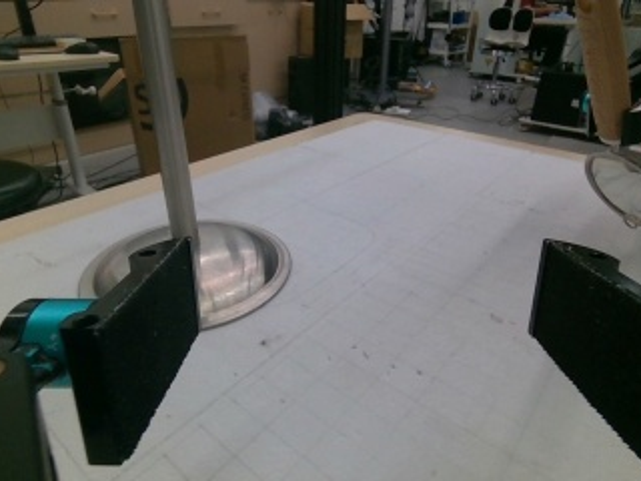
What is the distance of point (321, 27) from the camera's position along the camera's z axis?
54.27 inches

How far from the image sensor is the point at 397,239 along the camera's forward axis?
14.48 inches

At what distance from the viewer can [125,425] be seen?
0.070 meters

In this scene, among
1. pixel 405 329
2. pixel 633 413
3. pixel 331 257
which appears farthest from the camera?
pixel 331 257

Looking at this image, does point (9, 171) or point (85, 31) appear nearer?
point (9, 171)

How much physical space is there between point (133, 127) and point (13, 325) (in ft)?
6.498

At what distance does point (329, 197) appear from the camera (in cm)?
44.3

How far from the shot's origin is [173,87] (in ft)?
0.851

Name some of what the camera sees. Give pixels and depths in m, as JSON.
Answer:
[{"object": "strainer", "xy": [631, 187], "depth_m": 0.311}]

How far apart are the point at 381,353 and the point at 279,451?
83 mm

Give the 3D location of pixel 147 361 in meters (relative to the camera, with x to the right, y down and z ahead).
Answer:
(-0.031, 0.022, 0.078)

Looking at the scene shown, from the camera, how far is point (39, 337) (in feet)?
0.244

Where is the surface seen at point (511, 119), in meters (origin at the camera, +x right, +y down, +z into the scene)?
(1.450, -0.919, 3.275)

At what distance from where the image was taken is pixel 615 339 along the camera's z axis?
2.99 inches

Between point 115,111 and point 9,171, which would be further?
point 115,111

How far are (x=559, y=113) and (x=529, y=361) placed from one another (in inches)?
124.18

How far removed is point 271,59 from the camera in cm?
317.2

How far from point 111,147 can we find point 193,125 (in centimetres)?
93.6
